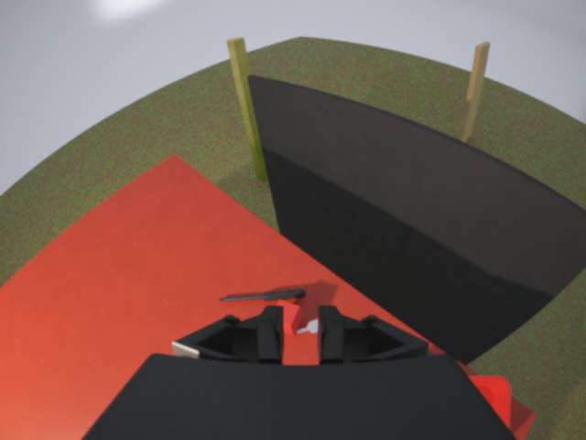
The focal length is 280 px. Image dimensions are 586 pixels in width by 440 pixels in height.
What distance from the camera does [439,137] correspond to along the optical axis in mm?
551

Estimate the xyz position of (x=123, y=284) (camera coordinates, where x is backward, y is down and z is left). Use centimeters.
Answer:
(-53.4, 14.1, 37.1)

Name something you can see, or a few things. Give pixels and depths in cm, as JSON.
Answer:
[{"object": "key", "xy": [310, 327], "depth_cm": 44.1}, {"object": "block", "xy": [290, 316], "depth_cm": 41.6}, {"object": "screwdriver", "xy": [270, 296], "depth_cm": 47.5}]

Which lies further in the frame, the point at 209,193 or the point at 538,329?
the point at 538,329

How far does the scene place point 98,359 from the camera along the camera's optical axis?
0.416m

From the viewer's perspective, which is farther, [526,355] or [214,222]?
[526,355]

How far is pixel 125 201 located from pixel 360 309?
693mm

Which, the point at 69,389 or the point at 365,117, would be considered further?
the point at 365,117

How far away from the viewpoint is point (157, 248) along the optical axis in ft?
1.951

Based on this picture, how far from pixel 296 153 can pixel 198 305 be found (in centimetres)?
67.2

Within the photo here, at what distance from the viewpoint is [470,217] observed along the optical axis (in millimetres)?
604

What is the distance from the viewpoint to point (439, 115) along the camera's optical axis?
2.351 metres

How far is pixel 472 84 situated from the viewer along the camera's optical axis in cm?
153.4

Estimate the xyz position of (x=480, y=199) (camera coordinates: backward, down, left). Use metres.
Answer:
(-0.554, -0.047, -0.429)

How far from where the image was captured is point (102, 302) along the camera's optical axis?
1.661ft

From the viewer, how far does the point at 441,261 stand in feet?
2.502

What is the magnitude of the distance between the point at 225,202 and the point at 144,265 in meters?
0.245

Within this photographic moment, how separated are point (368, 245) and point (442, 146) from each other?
0.516 metres
